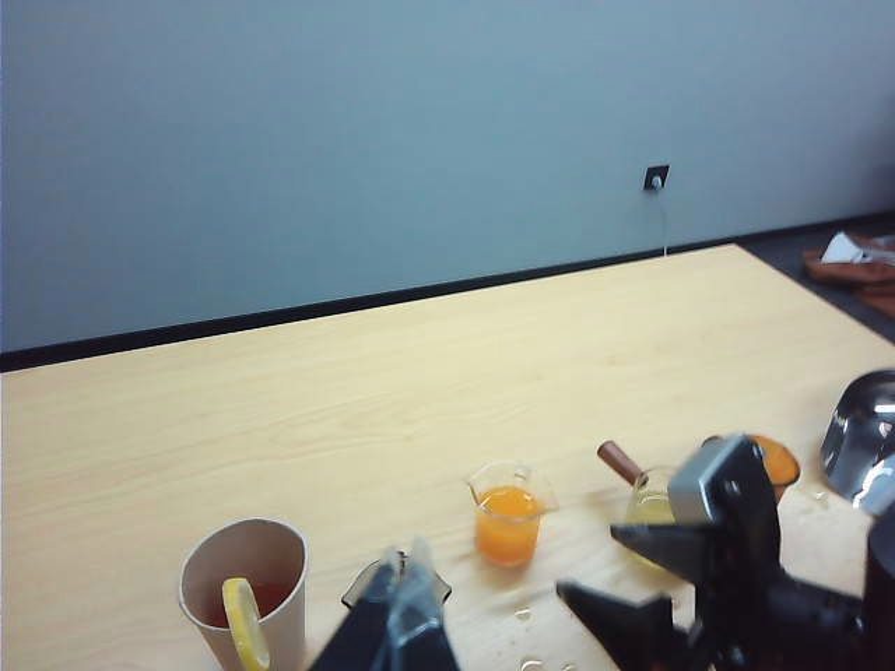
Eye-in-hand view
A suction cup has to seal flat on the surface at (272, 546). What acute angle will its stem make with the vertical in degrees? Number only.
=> 80
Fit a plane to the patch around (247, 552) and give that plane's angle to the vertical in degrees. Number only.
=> 9
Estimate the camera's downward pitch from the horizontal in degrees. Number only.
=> 35
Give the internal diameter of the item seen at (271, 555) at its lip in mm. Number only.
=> 70
